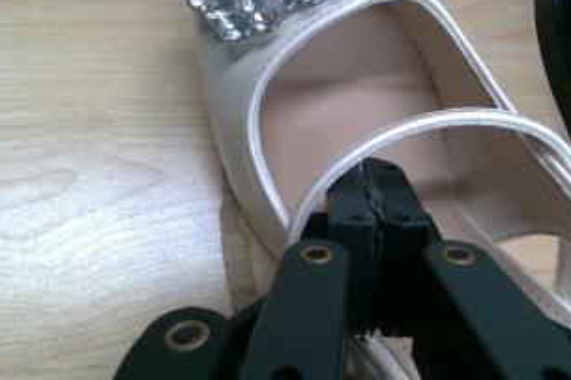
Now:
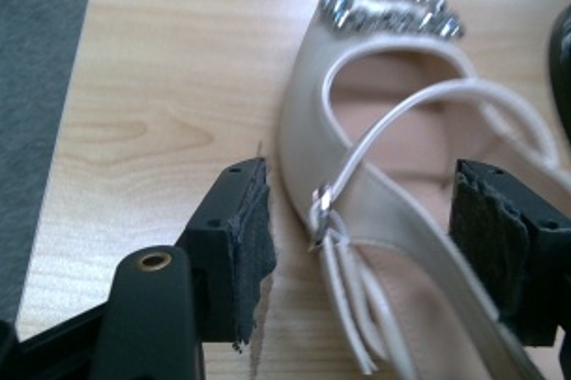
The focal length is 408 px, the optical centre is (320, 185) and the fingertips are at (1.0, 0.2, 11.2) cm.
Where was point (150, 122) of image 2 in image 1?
[79, 166]
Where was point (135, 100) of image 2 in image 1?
[51, 137]
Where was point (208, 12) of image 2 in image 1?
out of view
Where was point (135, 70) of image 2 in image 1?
[44, 93]
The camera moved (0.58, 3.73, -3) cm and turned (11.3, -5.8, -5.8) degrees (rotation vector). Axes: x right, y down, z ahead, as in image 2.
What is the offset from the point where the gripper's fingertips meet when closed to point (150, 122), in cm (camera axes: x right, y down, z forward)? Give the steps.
Match in image 1: (79, 166)
Lens distortion: small
With the camera's turn undone = (79, 166) rotated by (-11.3, 5.8, 5.8) degrees = (130, 225)
Disparity in y = 225 − 122 = 103 px
Pixels from centre = 225 − 185 = 40 px
Depth = (focal length × move down − pixels from centre × move ahead) / disparity = (408 × 3.73 − 40 × (-3)) / 103 = (1521.84 − (-120)) / 103 = 1641.84 / 103 = 15.9 cm
Right of the camera = (x − centre x) × depth / focal length = (150 − 320) × 15.9 / 408 = -6.6 cm
Down from the camera = (y − centre y) × depth / focal length = (122 − 185) × 15.9 / 408 = -2.5 cm
From the fingertips = (right, down, depth) − fingertips = (-6.6, -2.5, 15.9) − (1.0, 0.2, 11.2) = (-7.6, -2.7, 4.7) cm
Between the fingers? no
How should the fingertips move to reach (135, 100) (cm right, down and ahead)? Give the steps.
Match in image 1: (51, 137)
Lens distortion: small
With the camera's turn undone = (51, 137) rotated by (-11.3, 5.8, 5.8) degrees = (111, 195)
Disparity in y = 195 − 100 = 95 px
Pixels from centre = 195 − 185 = 10 px
Depth = (focal length × move down − pixels from centre × move ahead) / disparity = (408 × 3.73 − 10 × (-3)) / 95 = (1521.84 − (-30)) / 95 = 1551.84 / 95 = 16.3 cm
Right of the camera = (x − centre x) × depth / focal length = (135 − 320) × 16.3 / 408 = -7.4 cm
Down from the camera = (y − centre y) × depth / focal length = (100 − 185) × 16.3 / 408 = -3.4 cm
From the fingertips = (right, down, depth) − fingertips = (-7.4, -3.4, 16.3) − (1.0, 0.2, 11.2) = (-8.4, -3.6, 5.1) cm
Between the fingers? no
